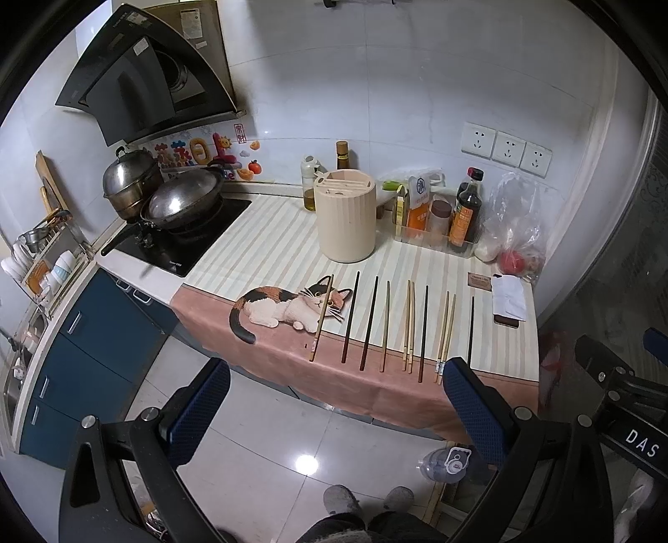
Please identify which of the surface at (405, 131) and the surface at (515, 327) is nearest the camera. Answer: The surface at (515, 327) is closer.
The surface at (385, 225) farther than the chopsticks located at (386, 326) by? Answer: Depth difference is 21.8cm.
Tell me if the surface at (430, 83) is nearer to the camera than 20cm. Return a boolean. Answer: False
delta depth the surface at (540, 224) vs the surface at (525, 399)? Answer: 12.7cm behind.
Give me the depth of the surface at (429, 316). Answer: About 56.1cm from the camera.
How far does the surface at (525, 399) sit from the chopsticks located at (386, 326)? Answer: roughly 37.2cm
